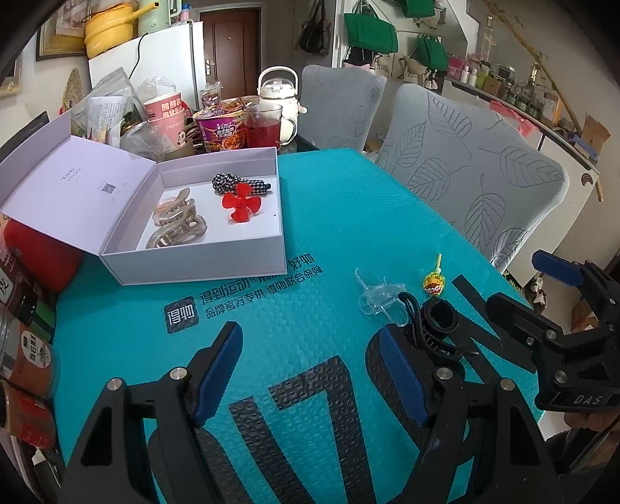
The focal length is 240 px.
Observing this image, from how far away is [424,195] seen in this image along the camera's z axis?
0.468 m

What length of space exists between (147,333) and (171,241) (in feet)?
0.389

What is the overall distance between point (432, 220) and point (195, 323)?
0.350m

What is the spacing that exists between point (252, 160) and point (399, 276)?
0.962ft

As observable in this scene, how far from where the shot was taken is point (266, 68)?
2.660 meters

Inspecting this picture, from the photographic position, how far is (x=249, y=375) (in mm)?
188

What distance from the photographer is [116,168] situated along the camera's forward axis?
0.867 feet

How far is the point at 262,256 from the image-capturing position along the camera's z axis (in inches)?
9.39

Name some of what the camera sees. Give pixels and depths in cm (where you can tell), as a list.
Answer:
- red tin [42, 256]
- open white box [201, 267]: 23.6 cm
- red propeller [242, 207]: 30.8 cm
- clear hair clip [378, 300]
- wrapped lollipop [433, 284]: 23.5 cm
- black ring [433, 325]

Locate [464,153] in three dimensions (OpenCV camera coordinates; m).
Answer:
(0.329, -0.231, 0.387)

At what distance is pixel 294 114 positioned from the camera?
0.491 meters

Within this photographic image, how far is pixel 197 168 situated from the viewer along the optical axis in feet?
1.175

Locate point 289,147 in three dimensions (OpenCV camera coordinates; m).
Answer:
(-0.045, -0.272, 0.516)

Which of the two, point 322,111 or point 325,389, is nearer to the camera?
point 325,389

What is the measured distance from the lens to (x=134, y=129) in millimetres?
280

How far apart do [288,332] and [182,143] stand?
18.50 inches

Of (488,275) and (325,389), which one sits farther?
(488,275)

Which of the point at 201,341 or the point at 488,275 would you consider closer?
the point at 201,341
